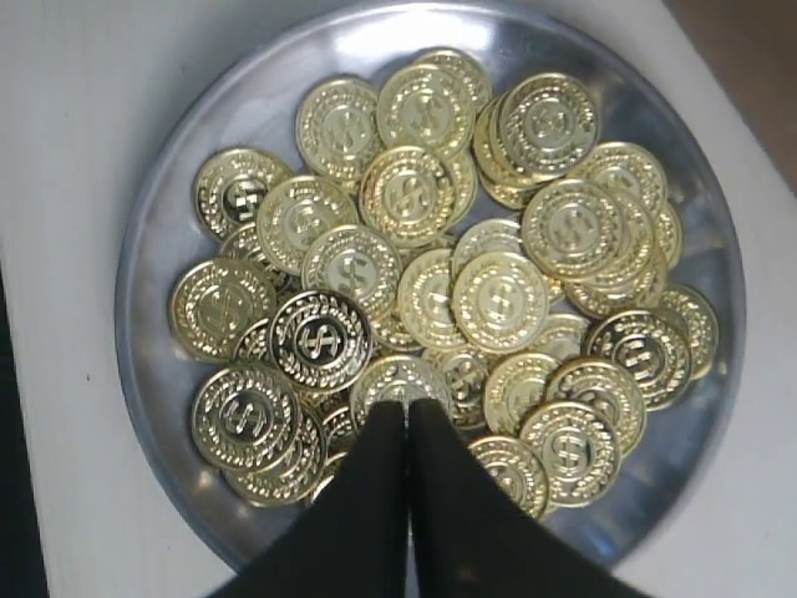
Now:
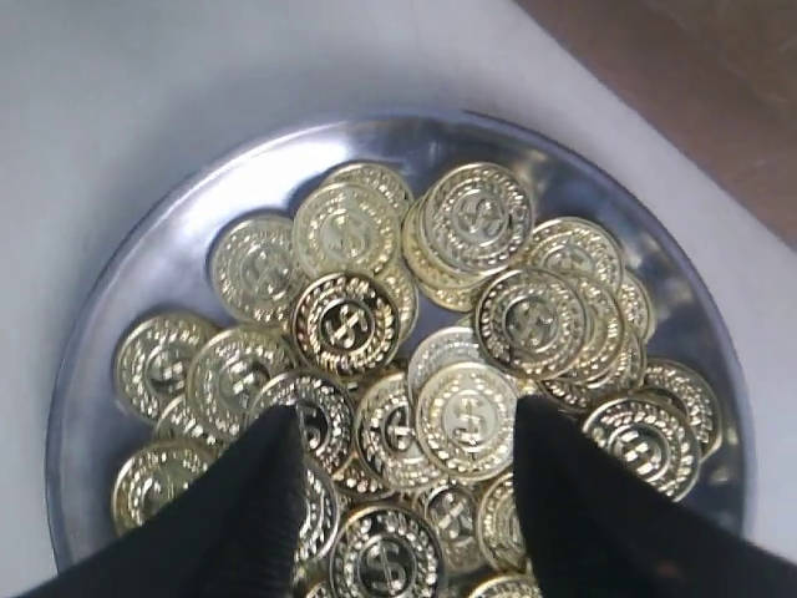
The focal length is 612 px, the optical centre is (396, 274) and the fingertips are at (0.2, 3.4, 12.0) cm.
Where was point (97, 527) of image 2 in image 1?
[155, 319]
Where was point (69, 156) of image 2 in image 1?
out of view
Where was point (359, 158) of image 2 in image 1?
[450, 46]
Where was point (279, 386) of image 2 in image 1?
[340, 235]
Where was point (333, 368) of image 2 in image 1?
[390, 231]
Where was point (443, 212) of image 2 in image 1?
[519, 112]
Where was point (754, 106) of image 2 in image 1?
out of view
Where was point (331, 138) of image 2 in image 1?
[429, 21]
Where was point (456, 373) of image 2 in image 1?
[498, 259]
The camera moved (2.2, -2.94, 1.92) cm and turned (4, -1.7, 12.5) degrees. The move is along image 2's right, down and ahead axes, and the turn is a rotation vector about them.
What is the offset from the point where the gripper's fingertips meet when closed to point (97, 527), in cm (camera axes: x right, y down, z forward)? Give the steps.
Match in image 1: (155, 319)
Lens distortion: small
With the camera's turn undone = (155, 319) rotated by (-4, 1.7, -12.5) degrees = (193, 411)
Shift in y = 411 - 527 = -116 px
Pixels from centre = 411 - 274 = 137 px
Depth = (focal length * move down - pixels from centre * move ahead) / shift = (612 * (-2.94) - 137 * 1.92) / (-116) = (-1799.28 - 263.04) / (-116) = -2062.32 / (-116) = 17.8 cm
Right of the camera = (x - centre x) * depth / focal length = (97 - 396) * 17.8 / 612 = -8.7 cm
Down from the camera = (y - centre y) * depth / focal length = (527 - 274) * 17.8 / 612 = 7.4 cm
From the fingertips = (right, down, depth) - fingertips = (-8.7, 7.4, 17.8) - (0.2, 3.4, 12.0) = (-8.9, 4.0, 5.8) cm
Is that point where the fingertips would close? no
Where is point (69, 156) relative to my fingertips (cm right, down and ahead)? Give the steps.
Match in image 1: out of view, so can't triangulate
Estimated depth ~ 20.4 cm
Right of the camera = (x - centre x) * depth / focal length = (69 - 396) * 20.4 / 612 = -10.9 cm
Down from the camera = (y - centre y) * depth / focal length = (156 - 274) * 20.4 / 612 = -3.9 cm
From the fingertips = (right, down, depth) - fingertips = (-10.9, -3.9, 20.4) - (0.2, 3.4, 12.0) = (-11.1, -7.3, 8.4) cm
Is that point where the fingertips would close? no
